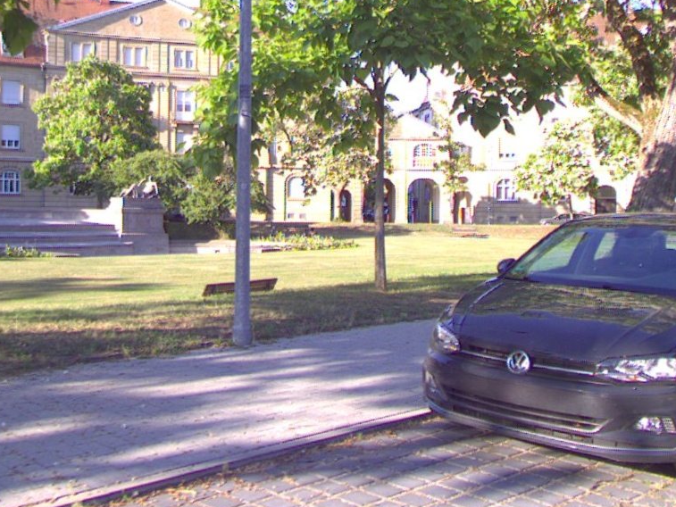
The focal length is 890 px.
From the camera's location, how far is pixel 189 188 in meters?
58.3

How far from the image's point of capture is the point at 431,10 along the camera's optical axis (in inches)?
434

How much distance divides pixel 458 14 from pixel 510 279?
19.2 ft

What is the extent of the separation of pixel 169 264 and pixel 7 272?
6.05m

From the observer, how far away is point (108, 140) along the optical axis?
6203cm

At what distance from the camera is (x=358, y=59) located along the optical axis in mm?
12752

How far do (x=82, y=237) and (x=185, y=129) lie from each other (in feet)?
134

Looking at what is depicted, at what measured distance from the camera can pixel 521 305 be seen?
5.63 meters

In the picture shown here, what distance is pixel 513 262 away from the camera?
666cm

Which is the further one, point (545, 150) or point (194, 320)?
point (545, 150)

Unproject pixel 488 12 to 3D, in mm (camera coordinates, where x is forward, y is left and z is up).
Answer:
(11930, -1936, 3070)

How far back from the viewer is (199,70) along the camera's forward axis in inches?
474

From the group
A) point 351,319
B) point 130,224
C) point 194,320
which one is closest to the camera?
point 194,320

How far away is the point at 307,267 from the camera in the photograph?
3145 cm

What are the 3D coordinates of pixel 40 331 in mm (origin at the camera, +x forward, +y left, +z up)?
(7885, 2722, -699)

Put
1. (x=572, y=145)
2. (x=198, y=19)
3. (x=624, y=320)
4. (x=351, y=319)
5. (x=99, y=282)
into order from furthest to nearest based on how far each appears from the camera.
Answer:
(x=572, y=145)
(x=99, y=282)
(x=198, y=19)
(x=351, y=319)
(x=624, y=320)

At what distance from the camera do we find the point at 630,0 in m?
23.4

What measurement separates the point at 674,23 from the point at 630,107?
206 centimetres

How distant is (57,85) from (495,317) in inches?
2563

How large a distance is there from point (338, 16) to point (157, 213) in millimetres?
47043

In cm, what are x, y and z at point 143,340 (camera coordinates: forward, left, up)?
(799, 178, -77)

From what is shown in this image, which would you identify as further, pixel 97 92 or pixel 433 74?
pixel 97 92

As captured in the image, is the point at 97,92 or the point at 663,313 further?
the point at 97,92
